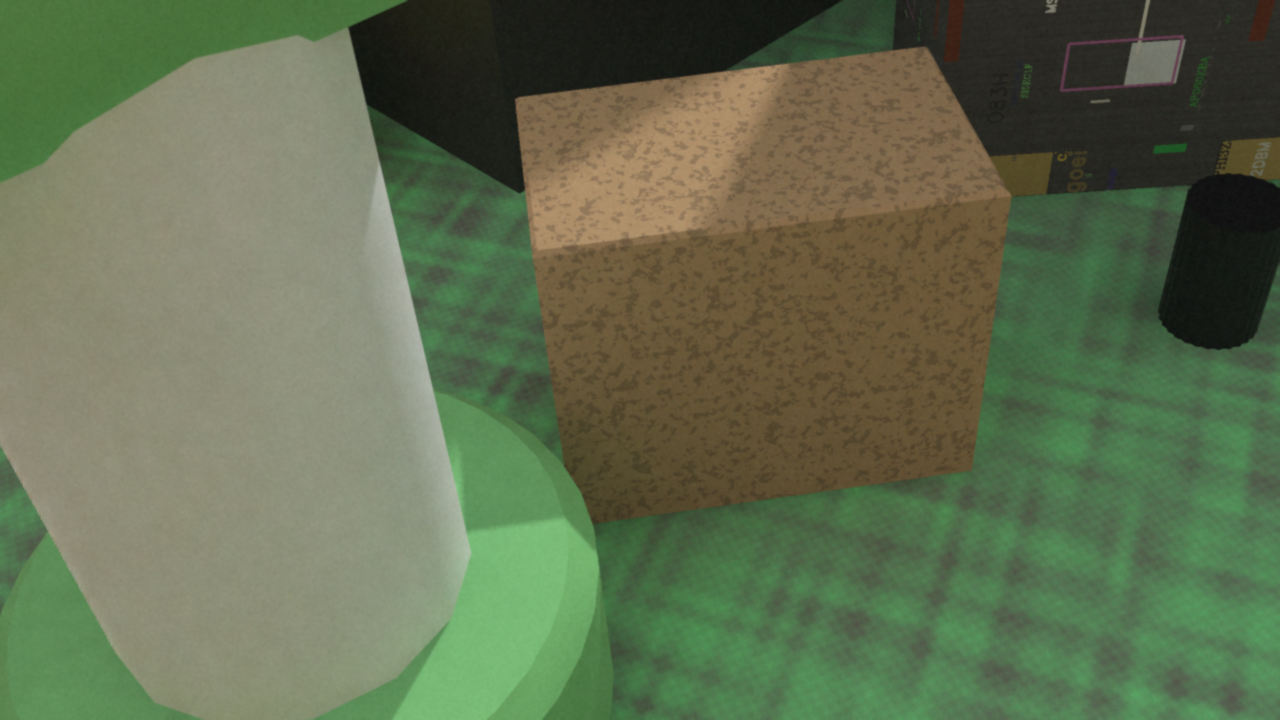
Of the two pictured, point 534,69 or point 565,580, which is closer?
point 565,580

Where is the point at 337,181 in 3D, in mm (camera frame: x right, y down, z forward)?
(-31, -18, 138)

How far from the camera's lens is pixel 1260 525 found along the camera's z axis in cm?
23.3

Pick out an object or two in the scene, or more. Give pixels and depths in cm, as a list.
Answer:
- box (762, 279): 20.9 cm

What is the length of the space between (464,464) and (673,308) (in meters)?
0.040

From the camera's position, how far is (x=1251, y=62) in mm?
283

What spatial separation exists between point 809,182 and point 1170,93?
120 millimetres

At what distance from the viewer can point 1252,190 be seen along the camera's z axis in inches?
10.06

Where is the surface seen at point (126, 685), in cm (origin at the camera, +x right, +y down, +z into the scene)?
(-6.9, 4.3, 18.2)

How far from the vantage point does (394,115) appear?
0.345m

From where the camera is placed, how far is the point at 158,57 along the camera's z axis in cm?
11.3

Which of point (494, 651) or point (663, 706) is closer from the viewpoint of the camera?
point (494, 651)

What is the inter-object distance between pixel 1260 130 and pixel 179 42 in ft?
0.824

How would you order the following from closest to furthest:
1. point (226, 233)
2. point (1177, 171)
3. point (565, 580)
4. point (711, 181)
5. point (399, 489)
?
1. point (226, 233)
2. point (399, 489)
3. point (565, 580)
4. point (711, 181)
5. point (1177, 171)

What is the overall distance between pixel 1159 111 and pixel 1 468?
0.812ft

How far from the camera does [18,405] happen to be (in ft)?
0.461

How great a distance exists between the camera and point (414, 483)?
0.168 m

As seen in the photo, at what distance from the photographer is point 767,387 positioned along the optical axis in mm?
225
